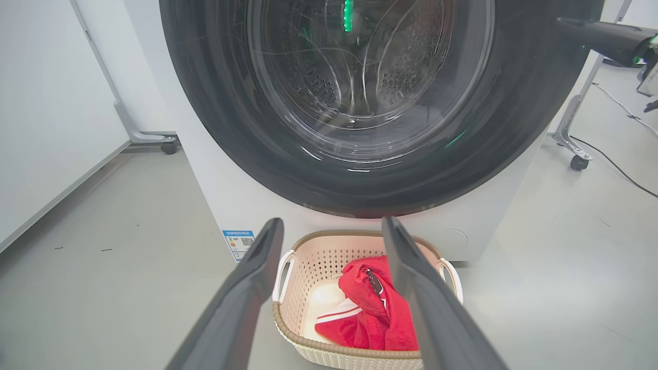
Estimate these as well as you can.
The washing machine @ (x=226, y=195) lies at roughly 0.468 m from the camera.
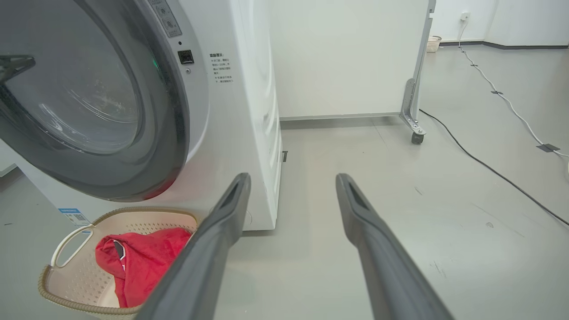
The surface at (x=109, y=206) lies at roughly 0.530 m from the camera.
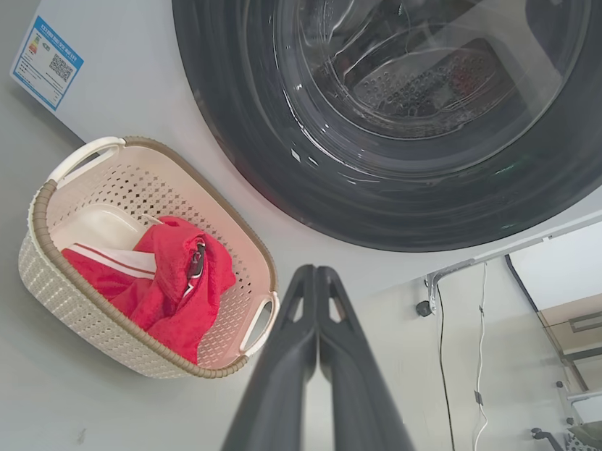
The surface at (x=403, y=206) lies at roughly 0.408 m from the camera.
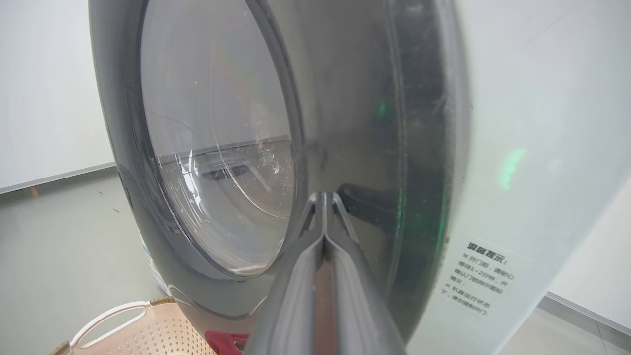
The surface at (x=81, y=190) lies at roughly 0.814 m from the camera.
